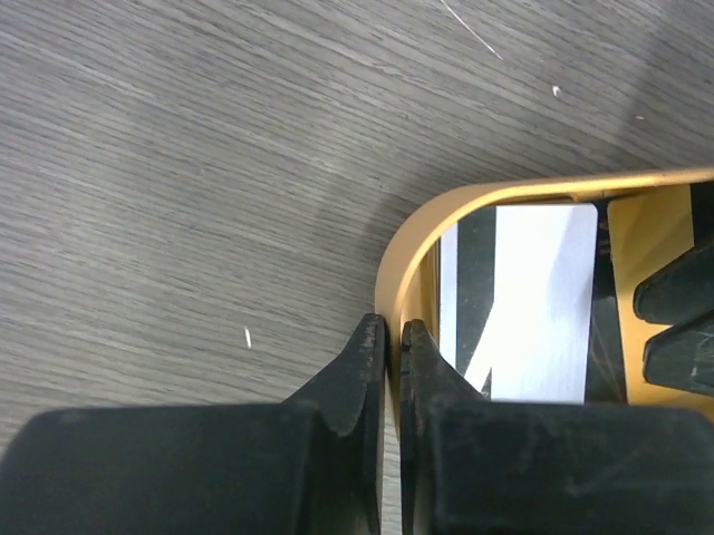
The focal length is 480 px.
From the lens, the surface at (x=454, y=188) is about 6.6 inches away.
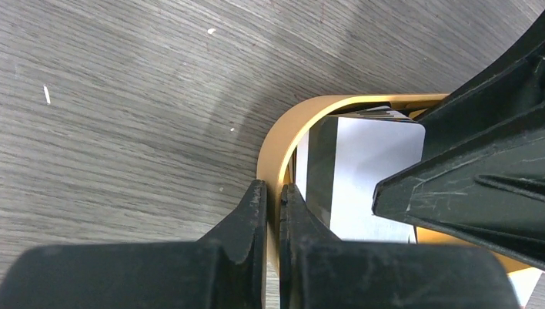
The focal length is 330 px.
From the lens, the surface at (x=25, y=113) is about 4.9 inches away.
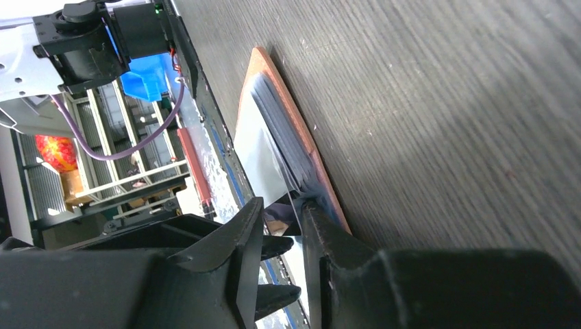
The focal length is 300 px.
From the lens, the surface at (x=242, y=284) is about 3.2 inches away.
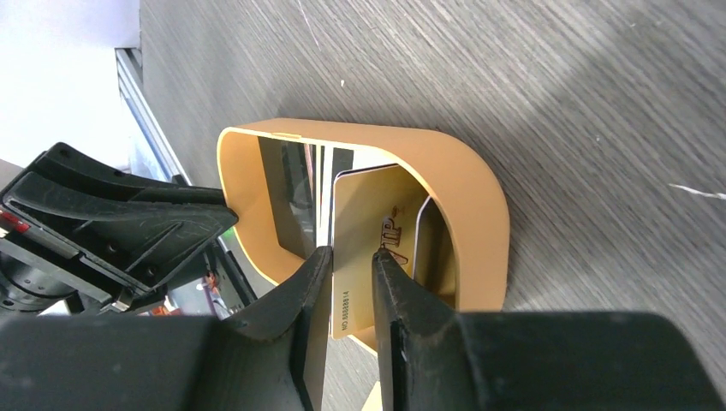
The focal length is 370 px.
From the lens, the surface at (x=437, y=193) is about 4.6 inches away.
